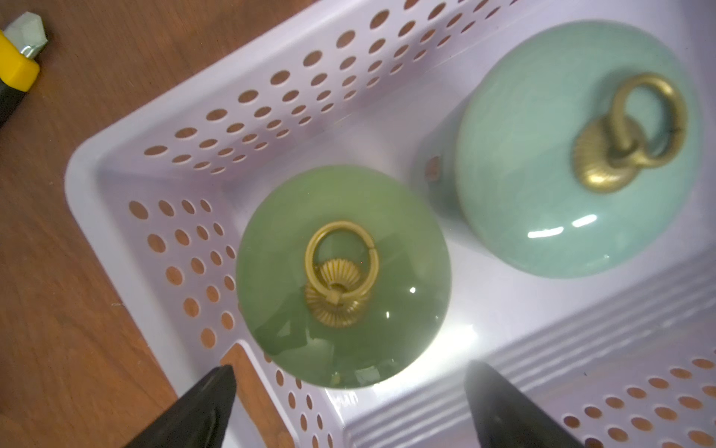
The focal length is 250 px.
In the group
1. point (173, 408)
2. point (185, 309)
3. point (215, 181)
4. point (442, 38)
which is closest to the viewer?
point (173, 408)

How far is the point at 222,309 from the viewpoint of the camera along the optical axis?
131 millimetres

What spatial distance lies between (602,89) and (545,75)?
0.016 metres

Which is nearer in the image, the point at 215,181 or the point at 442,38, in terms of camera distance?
the point at 442,38

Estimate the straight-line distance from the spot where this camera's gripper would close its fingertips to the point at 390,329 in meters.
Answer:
0.022

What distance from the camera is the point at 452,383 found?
188 mm

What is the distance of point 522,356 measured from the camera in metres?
0.184

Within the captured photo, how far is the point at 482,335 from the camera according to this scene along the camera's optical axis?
18.3 centimetres

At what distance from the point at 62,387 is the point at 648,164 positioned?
36.0 cm

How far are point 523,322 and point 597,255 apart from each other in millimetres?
113

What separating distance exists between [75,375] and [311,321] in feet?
0.778

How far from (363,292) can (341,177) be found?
3.9 centimetres

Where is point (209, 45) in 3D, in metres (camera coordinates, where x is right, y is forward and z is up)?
(-0.095, 0.166, 0.114)

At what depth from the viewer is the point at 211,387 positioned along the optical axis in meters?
0.079

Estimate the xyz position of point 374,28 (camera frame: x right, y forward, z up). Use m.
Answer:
(0.009, 0.104, 0.078)

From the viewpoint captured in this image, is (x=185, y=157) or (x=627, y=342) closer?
(x=185, y=157)

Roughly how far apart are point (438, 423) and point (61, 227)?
0.311 metres

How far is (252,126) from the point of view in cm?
12.5

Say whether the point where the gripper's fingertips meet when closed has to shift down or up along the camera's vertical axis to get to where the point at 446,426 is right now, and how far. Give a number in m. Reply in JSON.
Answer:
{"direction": "down", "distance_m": 0.090}

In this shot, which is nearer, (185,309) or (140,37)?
(185,309)

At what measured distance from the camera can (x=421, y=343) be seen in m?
0.096

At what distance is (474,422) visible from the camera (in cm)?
9.0

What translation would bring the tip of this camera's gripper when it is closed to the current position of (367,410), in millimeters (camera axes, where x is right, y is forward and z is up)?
(11, 96, -78)

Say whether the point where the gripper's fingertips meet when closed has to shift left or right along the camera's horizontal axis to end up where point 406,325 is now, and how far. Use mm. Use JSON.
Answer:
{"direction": "right", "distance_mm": 20}

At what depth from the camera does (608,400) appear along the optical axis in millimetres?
164

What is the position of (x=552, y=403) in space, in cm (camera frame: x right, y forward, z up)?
(14.1, 17.6, -11.4)

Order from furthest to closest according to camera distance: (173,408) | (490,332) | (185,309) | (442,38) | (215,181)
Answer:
(490,332)
(215,181)
(442,38)
(185,309)
(173,408)
